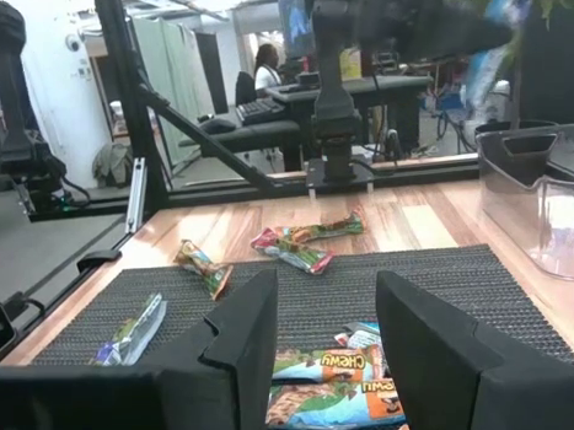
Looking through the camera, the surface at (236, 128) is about 1.280 m away.
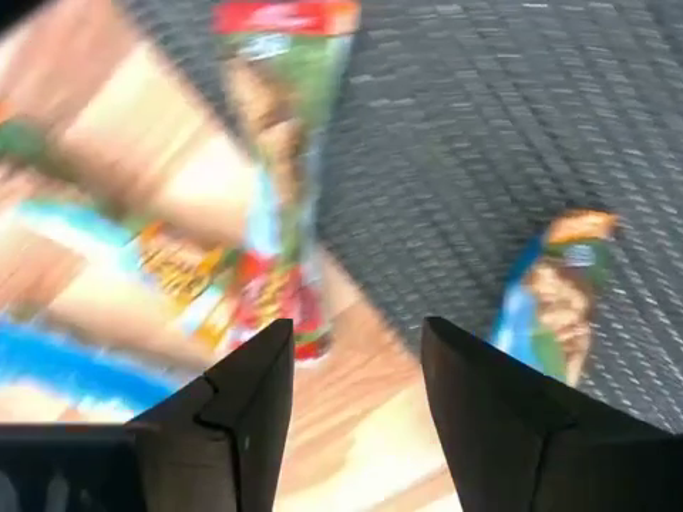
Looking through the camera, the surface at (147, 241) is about 0.185 m away.
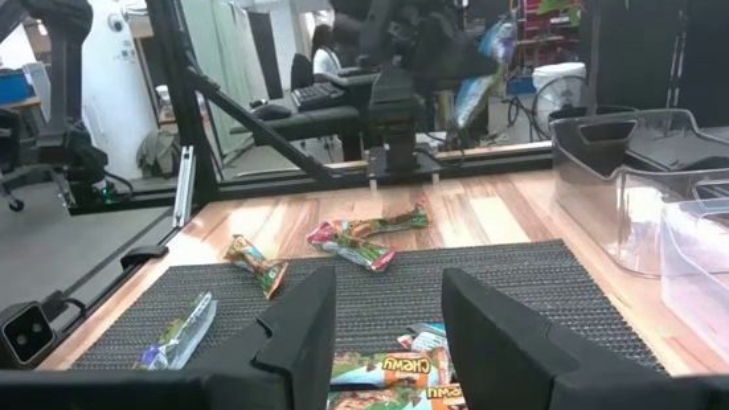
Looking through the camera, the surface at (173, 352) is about 0.353 m away.
